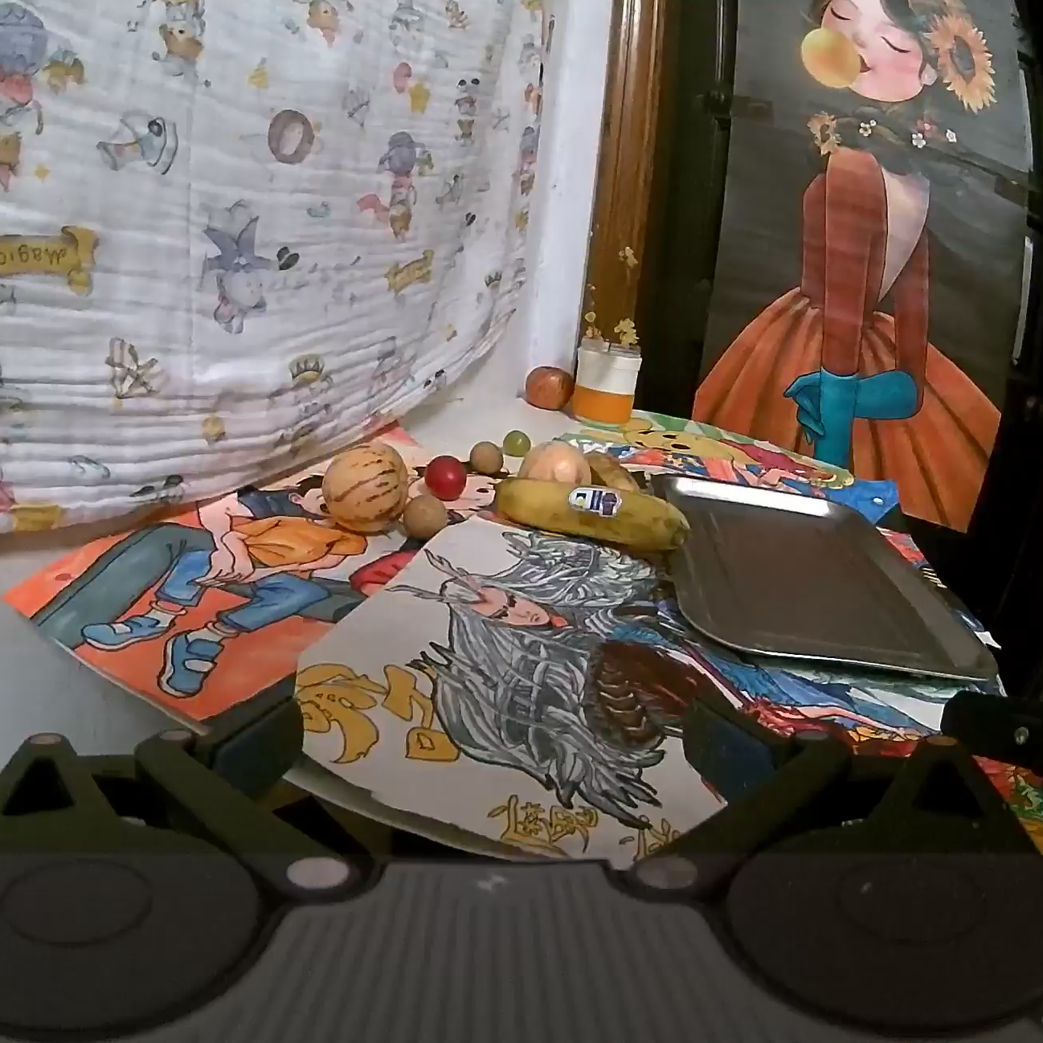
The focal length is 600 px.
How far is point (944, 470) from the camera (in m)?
0.87
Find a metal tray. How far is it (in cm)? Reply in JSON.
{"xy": [775, 573], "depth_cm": 38.0}
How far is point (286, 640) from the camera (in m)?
0.24
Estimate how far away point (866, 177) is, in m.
0.74
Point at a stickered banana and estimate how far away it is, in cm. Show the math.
Position in the image: (640, 522)
Edges: (497, 490), (687, 532)
Size in pixels = sqrt((687 - 497)**2 + (532 - 490)**2) = 195 px
Actual size ~ 12.8 cm
Distance from the camera = focal length * actual size / size in pixels = 600 * 12.8 / 195 = 39.4 cm
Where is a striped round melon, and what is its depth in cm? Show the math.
Position in the image: (364, 486)
Edges: (365, 445), (365, 533)
Size in pixels = 533 - 445 = 88 px
Actual size ~ 5.1 cm
Distance from the camera = focal length * actual size / size in pixels = 600 * 5.1 / 88 = 34.8 cm
